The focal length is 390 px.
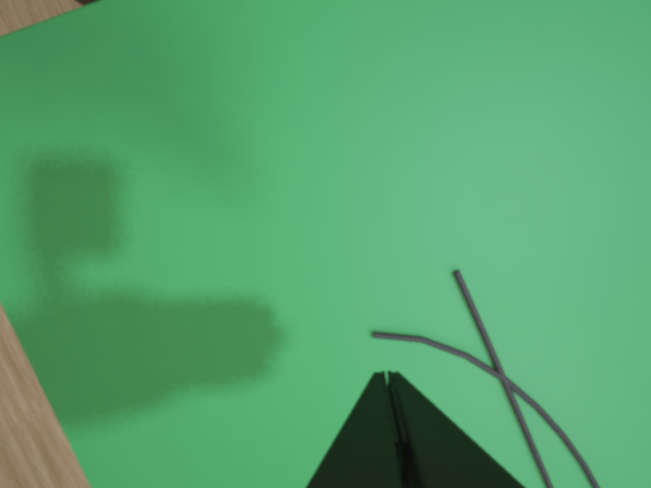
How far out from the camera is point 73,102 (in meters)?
0.191

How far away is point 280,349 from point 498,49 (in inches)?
7.12

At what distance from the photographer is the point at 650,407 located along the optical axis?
0.205 m

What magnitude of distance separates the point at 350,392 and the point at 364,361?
1.9 centimetres

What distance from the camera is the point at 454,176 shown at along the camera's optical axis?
190 millimetres

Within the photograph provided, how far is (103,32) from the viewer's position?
0.186 metres

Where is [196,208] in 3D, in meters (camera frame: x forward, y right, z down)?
(0.196, -0.063, -0.017)

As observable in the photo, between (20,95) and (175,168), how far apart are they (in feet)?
0.253

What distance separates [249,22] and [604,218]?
19.6cm

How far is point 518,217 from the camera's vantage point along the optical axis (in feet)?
0.631

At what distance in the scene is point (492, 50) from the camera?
182 millimetres

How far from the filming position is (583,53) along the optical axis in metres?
0.181

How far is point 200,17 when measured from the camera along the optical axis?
7.23 inches

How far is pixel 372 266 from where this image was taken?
0.649 feet

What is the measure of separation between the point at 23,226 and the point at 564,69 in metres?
0.272

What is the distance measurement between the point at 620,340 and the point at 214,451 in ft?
0.737

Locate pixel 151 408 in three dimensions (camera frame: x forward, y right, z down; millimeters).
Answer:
(212, -92, 88)

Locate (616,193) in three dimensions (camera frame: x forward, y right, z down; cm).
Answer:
(18.9, 14.4, -2.5)
